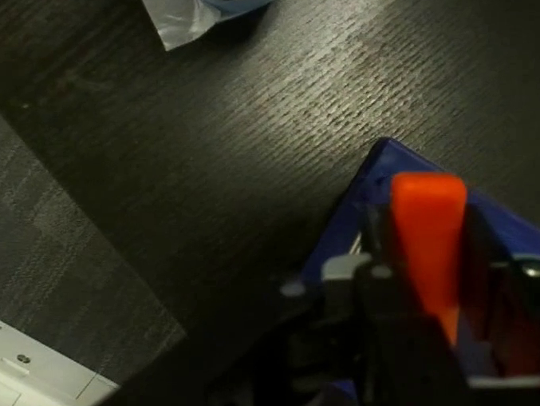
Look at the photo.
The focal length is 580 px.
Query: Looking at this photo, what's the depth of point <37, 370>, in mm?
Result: About 1288 mm.
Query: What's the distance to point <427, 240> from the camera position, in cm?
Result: About 15.7 cm.
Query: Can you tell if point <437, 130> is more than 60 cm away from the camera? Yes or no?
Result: No.
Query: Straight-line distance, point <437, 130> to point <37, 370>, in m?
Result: About 1.197 m.
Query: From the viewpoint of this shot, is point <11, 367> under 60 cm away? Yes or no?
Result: No.
